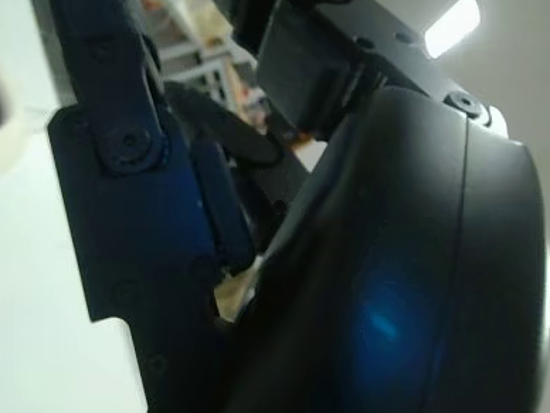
Which is farther out, the point at column 27, row 382 or the point at column 26, row 229? The point at column 26, row 229.
Which is the more faraway one, the point at column 7, row 317 or the point at column 152, row 311? The point at column 7, row 317.
In this picture, how far from the camera is the point at column 370, row 352, in cm? 5.7 centimetres.
Could you estimate how far the point at column 60, row 361 is from the camera, in cm? 41.9 centimetres.
What is the distance between the camera and the point at column 50, row 376, in cm? 39.9 centimetres.
what is distance between the point at column 152, row 311 and the point at column 7, row 317
(Unit: cm) 37.4 centimetres.
I'm wondering how far the point at column 27, row 382 is from the point at column 26, row 229. (Unit: cm) 14.8 centimetres.
Using depth, how far is the point at column 60, row 361 from the point at column 50, row 376, in cm? 2.2 centimetres.
